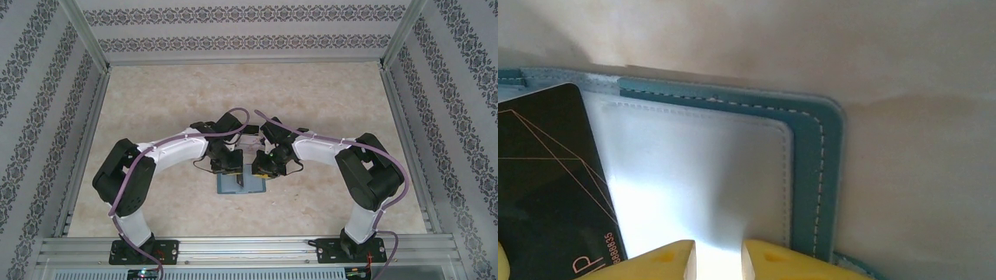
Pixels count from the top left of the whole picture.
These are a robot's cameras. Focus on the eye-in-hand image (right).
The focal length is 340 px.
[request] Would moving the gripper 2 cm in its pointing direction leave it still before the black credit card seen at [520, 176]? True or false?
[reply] false
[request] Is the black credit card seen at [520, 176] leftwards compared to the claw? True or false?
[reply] true
